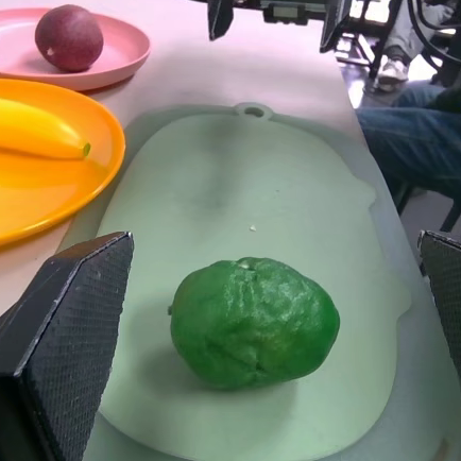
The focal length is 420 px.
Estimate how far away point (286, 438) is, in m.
0.16
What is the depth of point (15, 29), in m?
0.45
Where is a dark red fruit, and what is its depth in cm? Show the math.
Pixel: (70, 41)
Opposite edges: (47, 60), (91, 15)
Size in the image = √((91 - 47)² + (60 - 15)²) = 63 px
Physical size ≈ 5.7 cm
Depth = focal length · physical size / size in the image = 420 · 5.7 / 63 = 38.0 cm
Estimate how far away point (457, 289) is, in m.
0.09
